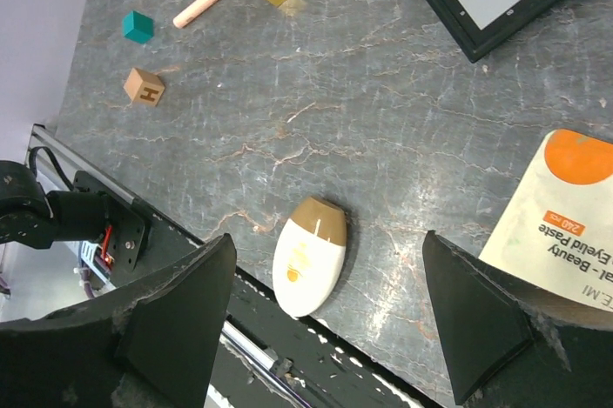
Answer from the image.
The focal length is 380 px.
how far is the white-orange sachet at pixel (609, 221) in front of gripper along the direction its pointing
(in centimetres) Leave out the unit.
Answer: 4.1
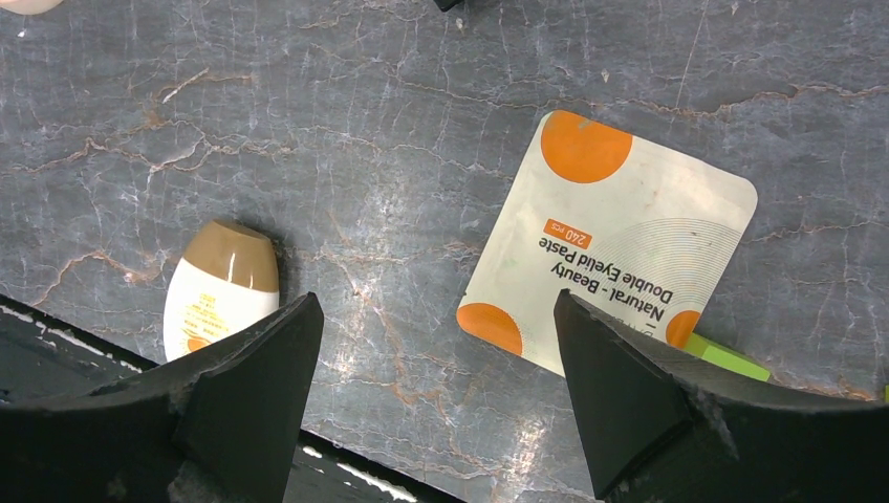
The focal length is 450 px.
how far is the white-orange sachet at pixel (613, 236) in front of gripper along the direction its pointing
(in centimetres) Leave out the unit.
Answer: 5.3
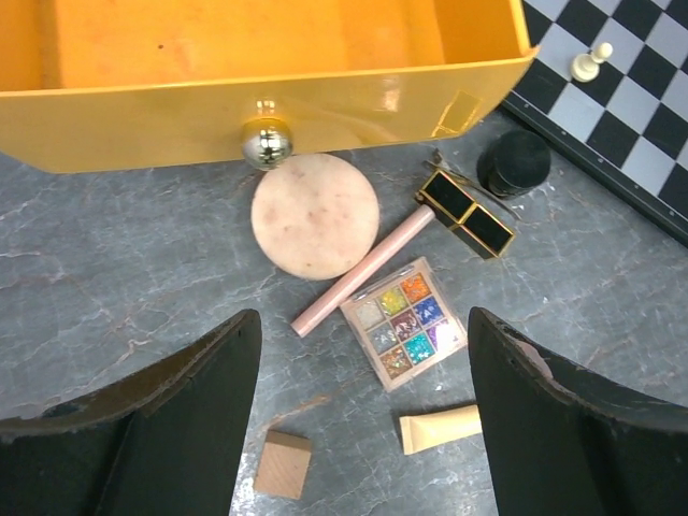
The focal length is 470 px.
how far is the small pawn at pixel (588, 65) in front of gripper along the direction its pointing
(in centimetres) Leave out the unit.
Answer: 25.5
